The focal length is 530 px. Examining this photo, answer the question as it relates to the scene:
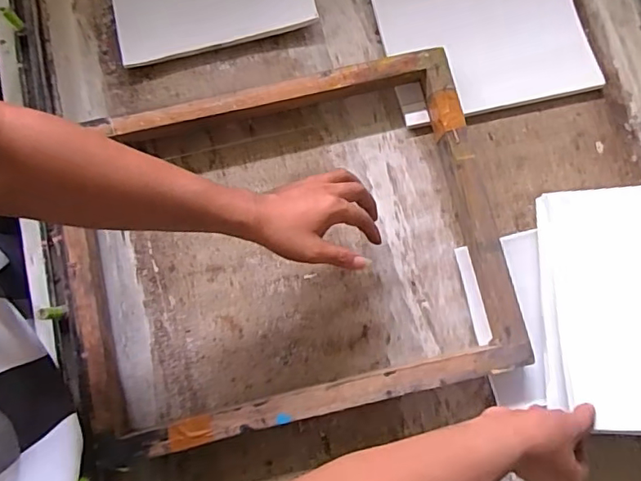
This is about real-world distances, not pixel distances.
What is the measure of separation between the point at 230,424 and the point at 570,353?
0.390 m

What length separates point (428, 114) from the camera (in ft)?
2.268

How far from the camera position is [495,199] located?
0.688m

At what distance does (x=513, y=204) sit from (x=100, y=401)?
550mm

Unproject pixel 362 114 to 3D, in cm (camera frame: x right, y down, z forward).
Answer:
(5.5, -16.8, 69.6)

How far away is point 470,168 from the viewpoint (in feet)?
2.118

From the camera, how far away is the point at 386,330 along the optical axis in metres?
0.659

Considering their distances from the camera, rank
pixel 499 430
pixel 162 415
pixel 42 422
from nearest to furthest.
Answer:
pixel 42 422
pixel 499 430
pixel 162 415

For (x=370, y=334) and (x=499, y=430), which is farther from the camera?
(x=370, y=334)

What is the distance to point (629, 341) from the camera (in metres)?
0.619

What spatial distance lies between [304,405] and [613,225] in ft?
1.379

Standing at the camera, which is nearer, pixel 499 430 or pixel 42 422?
pixel 42 422

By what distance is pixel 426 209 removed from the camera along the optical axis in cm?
68.6

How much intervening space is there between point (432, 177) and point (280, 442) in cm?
38.1

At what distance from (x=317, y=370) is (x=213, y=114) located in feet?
1.108

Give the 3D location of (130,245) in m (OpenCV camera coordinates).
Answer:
(-0.238, 0.006, 0.661)

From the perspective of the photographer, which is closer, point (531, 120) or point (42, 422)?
point (42, 422)

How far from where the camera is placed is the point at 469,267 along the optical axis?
66.5 centimetres

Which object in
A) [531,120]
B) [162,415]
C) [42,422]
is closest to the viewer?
[42,422]

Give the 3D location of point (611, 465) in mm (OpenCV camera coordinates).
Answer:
(334, 257, 636)

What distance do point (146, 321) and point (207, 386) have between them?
0.108m

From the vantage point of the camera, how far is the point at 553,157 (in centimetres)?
69.4

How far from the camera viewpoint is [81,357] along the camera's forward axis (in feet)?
1.948
